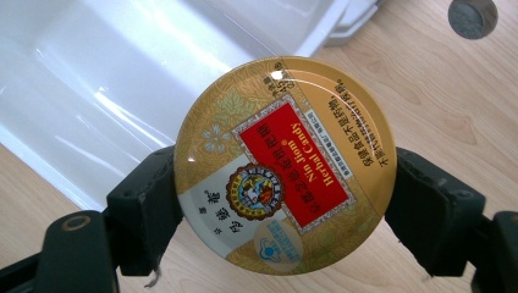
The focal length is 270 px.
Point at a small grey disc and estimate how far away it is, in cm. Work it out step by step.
Position in the image: (470, 17)
Endpoints: (448, 20), (497, 20)
Apparent size = 497 − 448 = 49 px
Actual size ≈ 4.9 cm
Depth = focal length × actual size / apparent size = 270 × 4.9 / 49 = 27.0 cm
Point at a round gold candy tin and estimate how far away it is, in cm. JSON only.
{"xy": [284, 165], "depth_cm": 7.9}
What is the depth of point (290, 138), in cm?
7.8
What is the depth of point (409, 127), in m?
0.257
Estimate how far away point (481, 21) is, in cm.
26.6
